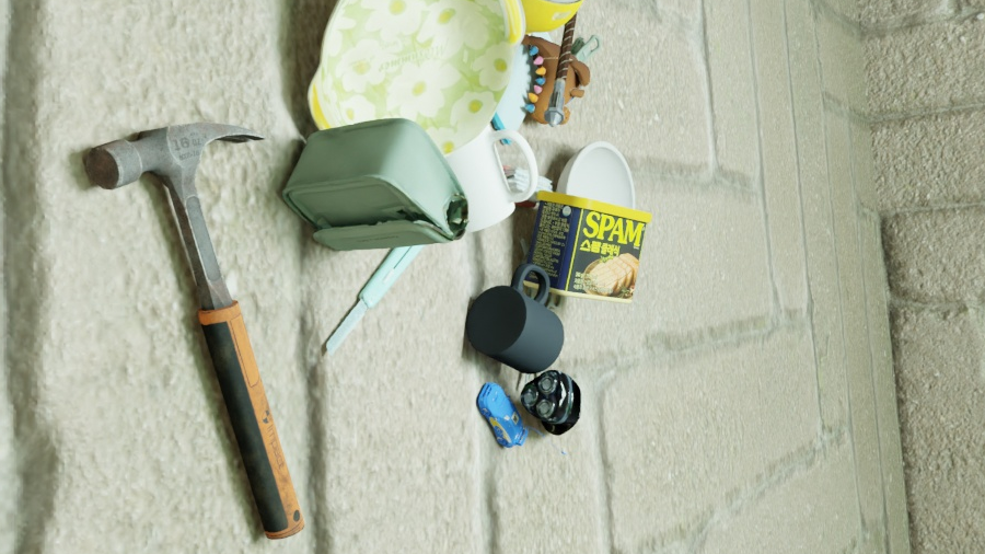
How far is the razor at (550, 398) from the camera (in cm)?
105.8
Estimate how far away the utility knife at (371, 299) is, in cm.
88.2
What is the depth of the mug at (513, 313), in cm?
101.9
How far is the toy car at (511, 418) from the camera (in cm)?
101.7
